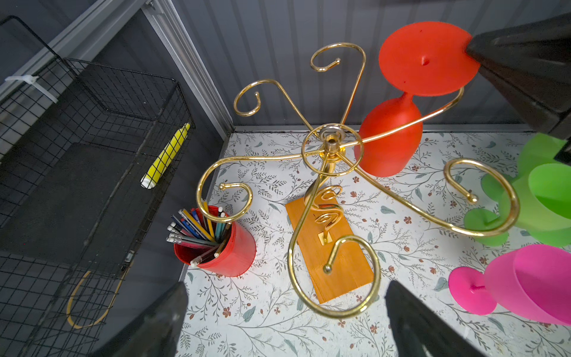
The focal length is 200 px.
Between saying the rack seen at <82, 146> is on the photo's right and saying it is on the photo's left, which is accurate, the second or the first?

the second

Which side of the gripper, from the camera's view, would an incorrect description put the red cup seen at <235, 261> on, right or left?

right

